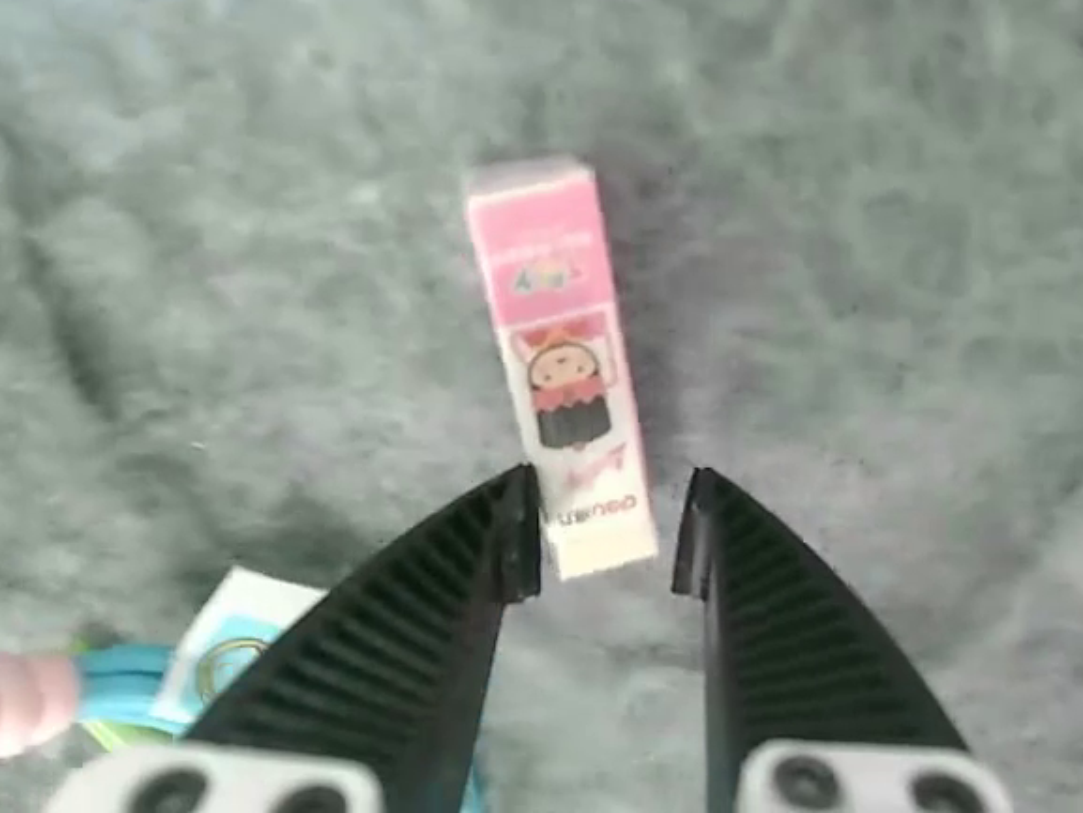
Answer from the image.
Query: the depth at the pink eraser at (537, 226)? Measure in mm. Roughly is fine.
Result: From the look of it, the pink eraser at (537, 226) is 106 mm from the camera.
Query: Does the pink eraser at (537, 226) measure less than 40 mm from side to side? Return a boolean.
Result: true
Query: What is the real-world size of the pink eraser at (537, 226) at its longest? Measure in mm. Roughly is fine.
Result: The longest measurement of the pink eraser at (537, 226) is around 63 mm.
